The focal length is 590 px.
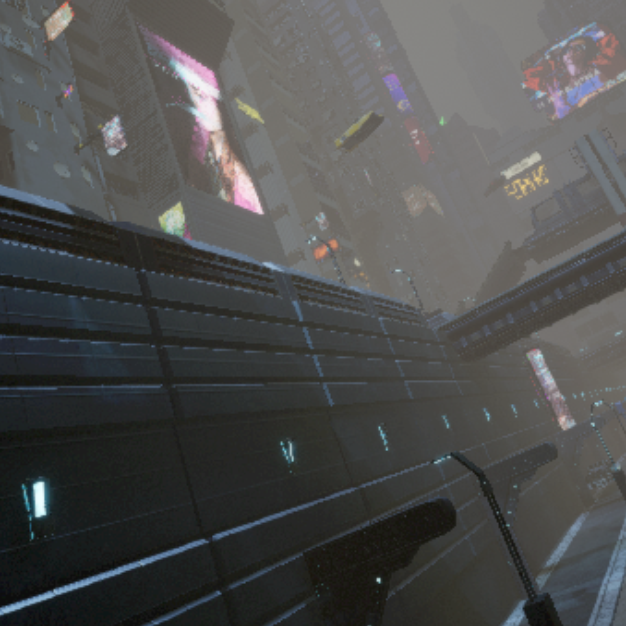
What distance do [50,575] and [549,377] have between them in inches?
1787

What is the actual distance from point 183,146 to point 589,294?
6361cm

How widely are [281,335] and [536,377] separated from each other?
30237 millimetres

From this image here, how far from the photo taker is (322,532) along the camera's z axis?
48.4 feet

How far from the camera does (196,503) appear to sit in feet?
40.9

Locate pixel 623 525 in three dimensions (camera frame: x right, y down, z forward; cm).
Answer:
(1500, 1021, 2706)

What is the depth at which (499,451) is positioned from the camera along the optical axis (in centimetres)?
2838

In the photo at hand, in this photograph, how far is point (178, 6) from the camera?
45.7 meters

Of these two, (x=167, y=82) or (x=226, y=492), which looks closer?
(x=226, y=492)

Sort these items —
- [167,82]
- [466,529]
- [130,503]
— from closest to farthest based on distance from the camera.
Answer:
[130,503], [466,529], [167,82]

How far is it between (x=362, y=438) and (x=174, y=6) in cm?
3983

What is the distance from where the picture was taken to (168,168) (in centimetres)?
3890

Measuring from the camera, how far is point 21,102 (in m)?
32.8

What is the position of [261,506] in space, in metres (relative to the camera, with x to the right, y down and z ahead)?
(-1.04, 4.32, 13.84)

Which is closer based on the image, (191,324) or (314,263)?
(191,324)

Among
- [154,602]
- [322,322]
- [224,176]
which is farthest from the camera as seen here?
[224,176]

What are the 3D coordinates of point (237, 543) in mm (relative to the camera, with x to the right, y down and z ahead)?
(-1400, 4603, 12489)

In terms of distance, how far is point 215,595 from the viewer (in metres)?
11.5

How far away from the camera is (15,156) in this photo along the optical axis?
1224 inches

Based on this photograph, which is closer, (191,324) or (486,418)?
(191,324)

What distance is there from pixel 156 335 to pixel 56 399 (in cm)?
304

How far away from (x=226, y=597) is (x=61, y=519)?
352cm

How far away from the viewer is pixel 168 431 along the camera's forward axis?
12.8 m
